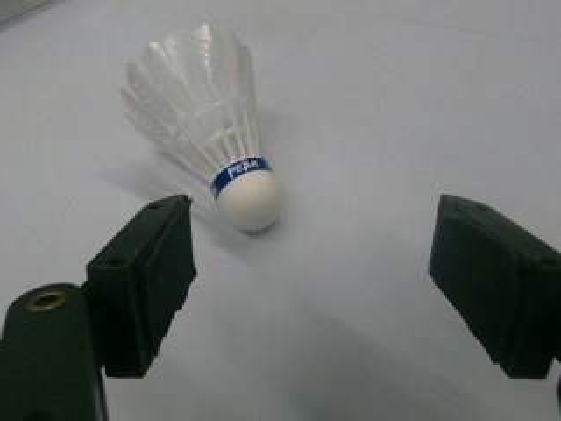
**between pixel (293, 223) and pixel (353, 321) which is further from camera
Answer in a sentence.**
That would be pixel (293, 223).

**What's the z-distance of pixel (170, 141) from the camera? Tell me briefly.**
Somewhere near 6.2 inches.

**I want the one farther from the camera, pixel (23, 107) or pixel (228, 186). Answer in a sentence.**
Pixel (23, 107) is the more distant one.

**Which is nearer in depth, pixel (86, 176) or pixel (430, 211)? Tell me briefly.**
Looks like pixel (430, 211).

